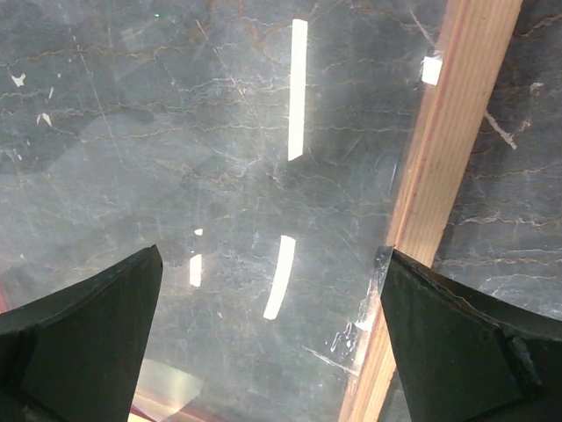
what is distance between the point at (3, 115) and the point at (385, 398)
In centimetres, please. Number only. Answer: 29.1
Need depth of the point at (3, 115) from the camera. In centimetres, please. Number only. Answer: 22.7
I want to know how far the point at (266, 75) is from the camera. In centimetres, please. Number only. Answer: 16.9
